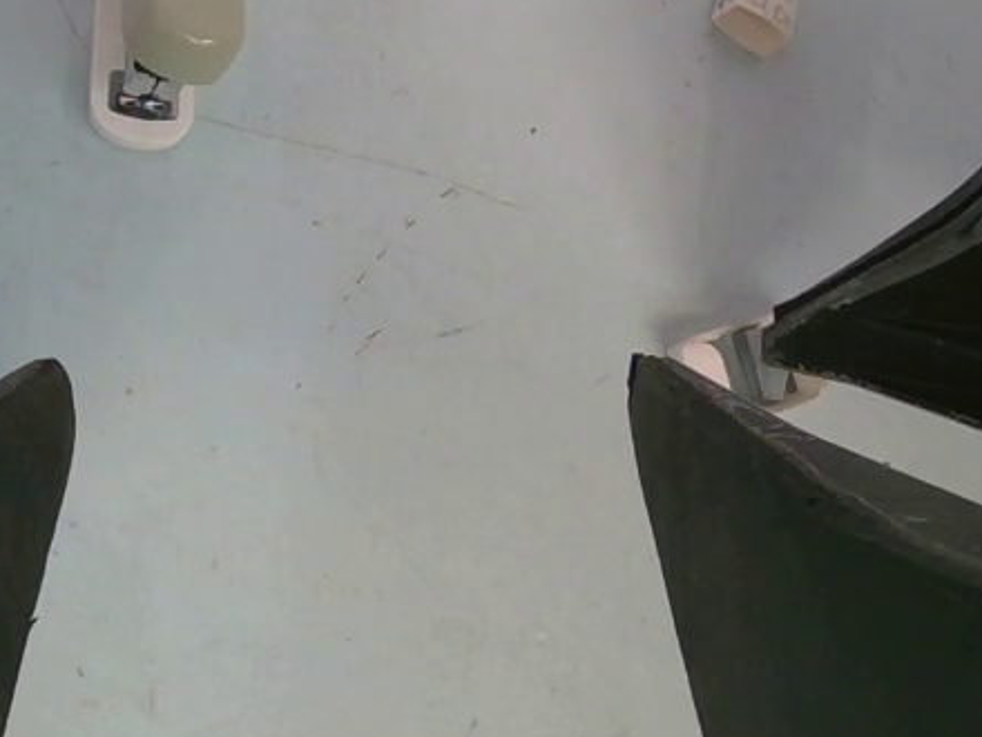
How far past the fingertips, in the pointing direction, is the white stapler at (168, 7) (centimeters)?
about 11.6 cm
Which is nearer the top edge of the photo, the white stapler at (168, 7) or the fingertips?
the white stapler at (168, 7)
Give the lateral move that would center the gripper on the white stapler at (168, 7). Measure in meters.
0.045 m to the left
